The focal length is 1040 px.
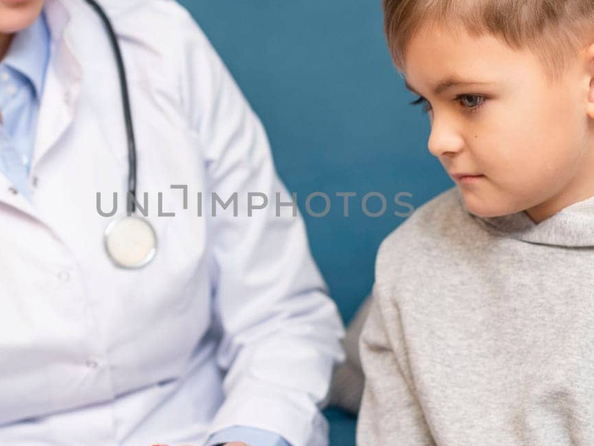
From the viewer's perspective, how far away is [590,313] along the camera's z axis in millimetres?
995

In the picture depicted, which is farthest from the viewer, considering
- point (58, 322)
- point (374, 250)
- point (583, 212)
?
point (374, 250)

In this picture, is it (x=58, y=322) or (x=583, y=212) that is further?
(x=58, y=322)

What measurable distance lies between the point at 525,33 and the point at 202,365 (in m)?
0.66

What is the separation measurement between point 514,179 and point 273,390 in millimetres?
433

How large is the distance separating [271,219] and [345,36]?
383 millimetres

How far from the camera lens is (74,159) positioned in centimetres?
124

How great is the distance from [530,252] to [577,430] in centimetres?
18

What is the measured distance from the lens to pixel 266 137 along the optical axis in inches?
62.8

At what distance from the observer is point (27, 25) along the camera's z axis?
1.19 metres

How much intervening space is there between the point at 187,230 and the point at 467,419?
1.39 ft

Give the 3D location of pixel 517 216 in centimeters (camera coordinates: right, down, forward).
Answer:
(22, -1, 106)

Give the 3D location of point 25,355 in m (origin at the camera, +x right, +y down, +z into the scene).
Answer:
(-0.31, 0.15, 1.19)

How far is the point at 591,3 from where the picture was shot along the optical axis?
3.12 feet

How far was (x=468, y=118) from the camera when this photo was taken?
97 centimetres

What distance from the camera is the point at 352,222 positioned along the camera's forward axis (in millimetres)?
1624

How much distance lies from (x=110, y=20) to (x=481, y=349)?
650 mm

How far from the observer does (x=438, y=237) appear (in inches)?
44.4

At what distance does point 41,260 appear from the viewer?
3.90 feet

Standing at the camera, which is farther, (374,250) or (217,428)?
(374,250)

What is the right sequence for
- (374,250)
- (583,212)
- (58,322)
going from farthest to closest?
(374,250)
(58,322)
(583,212)

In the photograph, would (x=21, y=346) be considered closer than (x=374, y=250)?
Yes

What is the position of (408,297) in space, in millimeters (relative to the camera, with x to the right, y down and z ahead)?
(118, 79, 1109)
